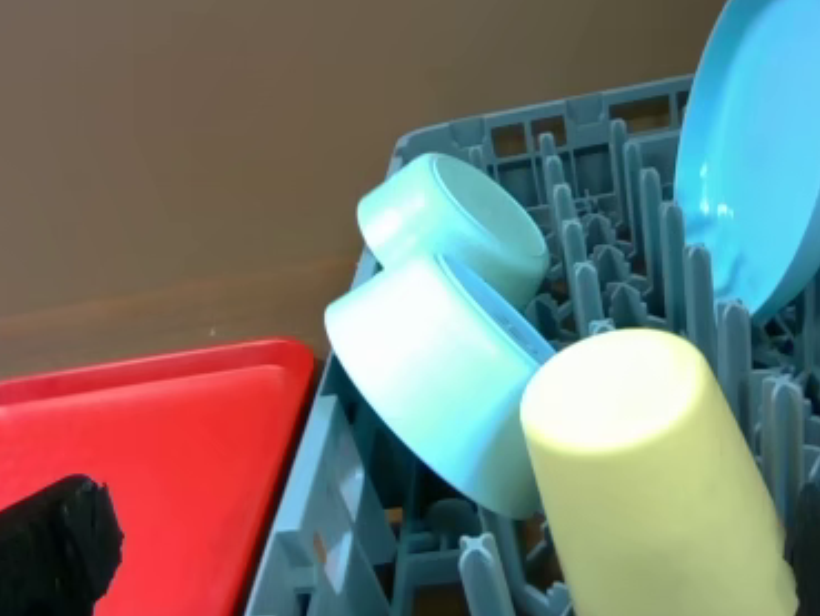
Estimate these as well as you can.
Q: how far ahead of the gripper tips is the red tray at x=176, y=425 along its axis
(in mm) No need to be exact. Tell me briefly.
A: About 294 millimeters, forward only.
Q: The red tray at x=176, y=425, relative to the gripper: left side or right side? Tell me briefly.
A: Left, I think.
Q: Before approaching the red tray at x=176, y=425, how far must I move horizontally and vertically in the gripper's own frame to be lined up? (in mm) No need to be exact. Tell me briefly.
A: Go 174 millimeters to the left and 219 millimeters down.
